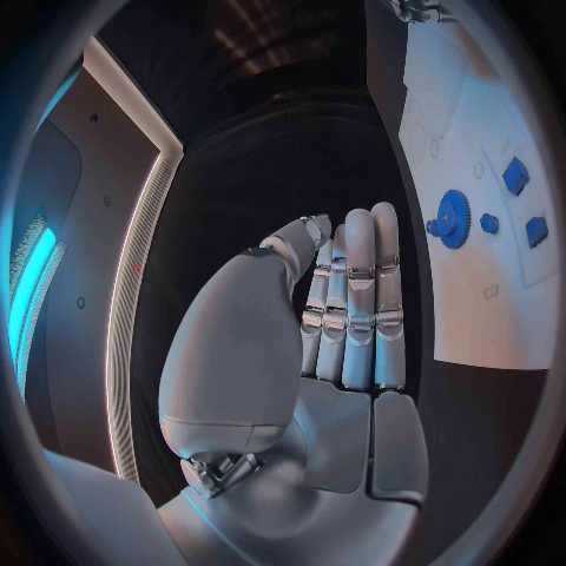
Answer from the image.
the point at <303, 159> distance from viewpoint (centimetres): 65.4
the point at <186, 147> distance from viewpoint (centimetres): 139.2
the point at <232, 144> distance from viewpoint (centimetres): 94.4
the point at <344, 175> distance from viewpoint (centimetres): 54.9
the point at <177, 153> distance from viewpoint (centimetres): 134.4
the point at <294, 205> distance from viewpoint (centimetres): 61.5
depth to the point at <171, 182> (centimetres): 130.3
spatial distance the point at <171, 182> to the point at <177, 153> (centimetres): 33.1
